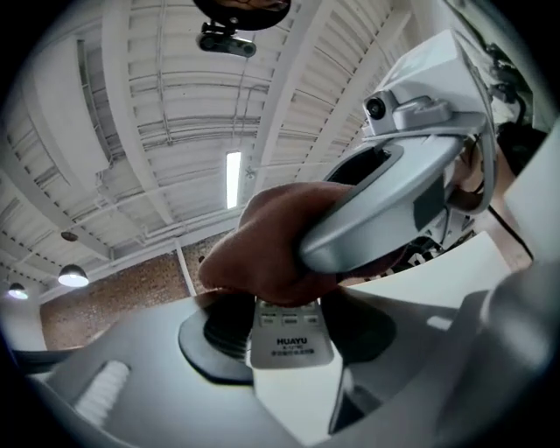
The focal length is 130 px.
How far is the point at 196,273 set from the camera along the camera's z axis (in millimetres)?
2363

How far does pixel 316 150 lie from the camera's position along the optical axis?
3.102 m

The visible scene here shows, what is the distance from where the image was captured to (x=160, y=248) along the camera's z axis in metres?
2.257

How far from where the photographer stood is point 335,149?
363.8 cm

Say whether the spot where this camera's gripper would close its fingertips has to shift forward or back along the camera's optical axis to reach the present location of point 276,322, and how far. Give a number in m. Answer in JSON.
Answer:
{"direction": "back", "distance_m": 0.051}

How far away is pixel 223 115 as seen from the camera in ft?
4.858

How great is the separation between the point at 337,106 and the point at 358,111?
1052 millimetres

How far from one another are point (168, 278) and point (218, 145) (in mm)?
2738

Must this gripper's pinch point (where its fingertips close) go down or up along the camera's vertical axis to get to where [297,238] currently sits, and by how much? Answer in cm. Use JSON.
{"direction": "up", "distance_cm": 4.3}

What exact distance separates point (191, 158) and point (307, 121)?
2.273 meters

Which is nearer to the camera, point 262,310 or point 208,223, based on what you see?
point 262,310

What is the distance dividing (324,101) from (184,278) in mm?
4525

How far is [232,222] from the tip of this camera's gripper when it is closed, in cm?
338.2

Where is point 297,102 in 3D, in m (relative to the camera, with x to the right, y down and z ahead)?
(0.241, -2.038, 1.824)

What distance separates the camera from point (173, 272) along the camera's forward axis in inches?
86.15

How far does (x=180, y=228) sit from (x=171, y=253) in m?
0.647

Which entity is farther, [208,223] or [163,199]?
[208,223]

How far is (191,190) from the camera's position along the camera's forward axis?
2205 mm

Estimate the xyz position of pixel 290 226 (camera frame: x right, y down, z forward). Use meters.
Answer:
(0.004, 0.003, 0.074)

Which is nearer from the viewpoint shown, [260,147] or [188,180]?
[188,180]

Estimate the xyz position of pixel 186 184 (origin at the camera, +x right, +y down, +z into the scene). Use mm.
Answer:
(-1740, -667, 2044)

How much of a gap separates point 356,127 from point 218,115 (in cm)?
377.4

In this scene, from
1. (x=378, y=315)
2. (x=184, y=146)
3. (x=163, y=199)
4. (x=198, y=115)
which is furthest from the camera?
(x=163, y=199)

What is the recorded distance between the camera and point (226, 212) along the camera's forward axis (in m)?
2.897

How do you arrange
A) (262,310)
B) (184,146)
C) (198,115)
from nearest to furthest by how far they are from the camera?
(262,310) < (198,115) < (184,146)

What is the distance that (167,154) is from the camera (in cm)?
142.2

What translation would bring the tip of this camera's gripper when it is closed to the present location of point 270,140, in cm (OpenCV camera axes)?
(-20.8, -137.3, 185.5)
